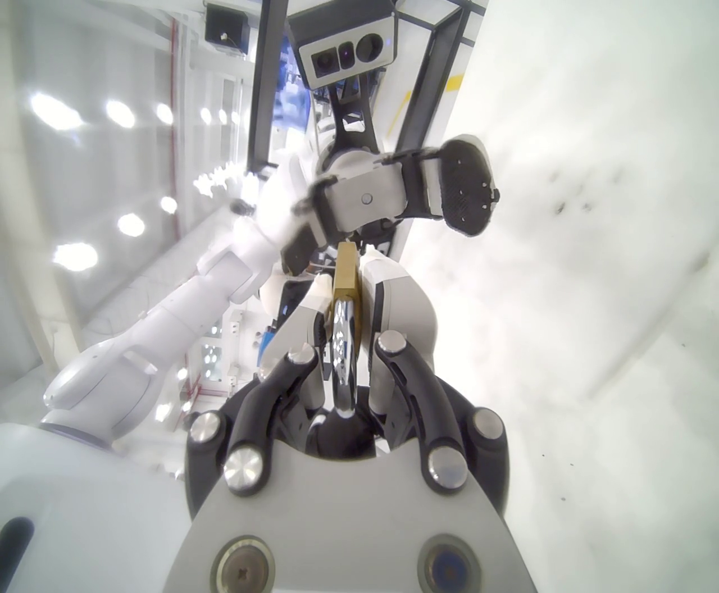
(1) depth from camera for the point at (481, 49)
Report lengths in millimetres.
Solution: Maybe 383 mm.
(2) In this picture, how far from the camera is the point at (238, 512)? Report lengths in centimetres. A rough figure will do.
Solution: The point at (238, 512) sits about 5 cm away.
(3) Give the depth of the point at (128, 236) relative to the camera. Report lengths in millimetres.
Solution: The depth is 3908 mm.
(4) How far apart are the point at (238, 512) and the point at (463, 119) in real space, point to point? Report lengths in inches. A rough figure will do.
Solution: About 20 in, straight-line.
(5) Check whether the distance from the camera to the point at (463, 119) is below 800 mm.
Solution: yep
